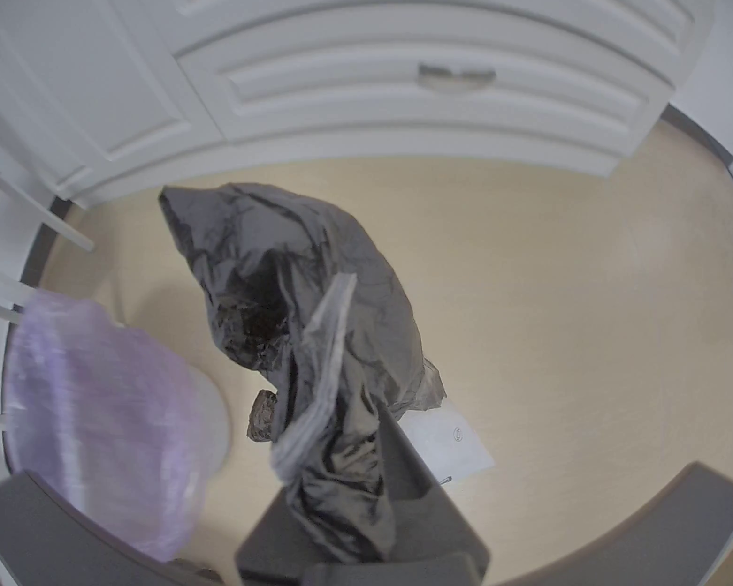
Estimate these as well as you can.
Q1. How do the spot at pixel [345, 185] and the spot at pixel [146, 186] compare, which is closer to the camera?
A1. the spot at pixel [345, 185]

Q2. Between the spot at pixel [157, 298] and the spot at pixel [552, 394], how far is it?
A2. 25.8 inches

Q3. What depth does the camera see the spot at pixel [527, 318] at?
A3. 11.9 inches

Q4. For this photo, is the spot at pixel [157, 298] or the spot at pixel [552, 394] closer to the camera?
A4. the spot at pixel [552, 394]

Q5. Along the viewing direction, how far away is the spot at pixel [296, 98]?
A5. 11.8 inches

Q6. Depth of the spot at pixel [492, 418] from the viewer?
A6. 10.6 inches

